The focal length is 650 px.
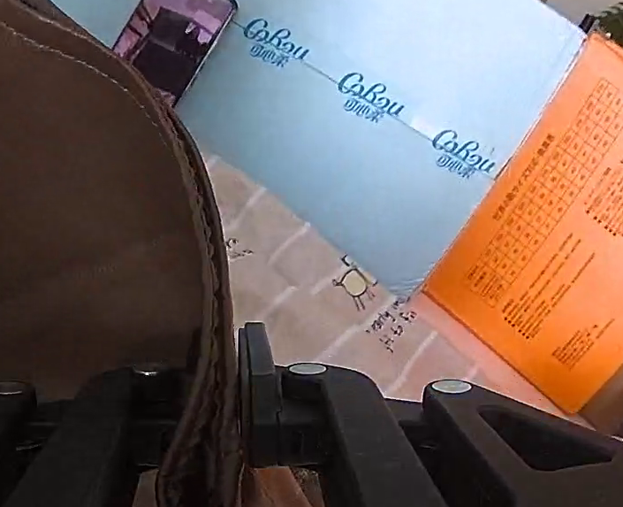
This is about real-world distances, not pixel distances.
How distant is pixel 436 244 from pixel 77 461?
0.500 meters

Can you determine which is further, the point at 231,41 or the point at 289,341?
the point at 231,41

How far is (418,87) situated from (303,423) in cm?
44.2

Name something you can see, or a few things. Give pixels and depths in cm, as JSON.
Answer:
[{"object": "pale blue box", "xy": [333, 18], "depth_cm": 49.1}]

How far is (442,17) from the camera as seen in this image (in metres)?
0.477

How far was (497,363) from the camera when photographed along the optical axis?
1.928ft

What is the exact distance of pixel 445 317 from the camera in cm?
61.0

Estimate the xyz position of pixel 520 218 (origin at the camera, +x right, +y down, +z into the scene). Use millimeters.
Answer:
(187, -28, 571)

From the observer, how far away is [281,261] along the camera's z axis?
505 mm

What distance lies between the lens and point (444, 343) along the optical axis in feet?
1.782

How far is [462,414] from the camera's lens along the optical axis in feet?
0.280

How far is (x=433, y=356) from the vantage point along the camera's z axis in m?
0.529

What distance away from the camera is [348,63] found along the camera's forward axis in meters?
0.503

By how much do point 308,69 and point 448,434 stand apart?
0.459 m

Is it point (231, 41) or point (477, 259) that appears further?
point (477, 259)

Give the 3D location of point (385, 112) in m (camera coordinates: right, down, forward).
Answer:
(0.060, -0.110, 0.514)

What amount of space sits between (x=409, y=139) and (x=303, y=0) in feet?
0.454

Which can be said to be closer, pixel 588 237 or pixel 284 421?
pixel 284 421
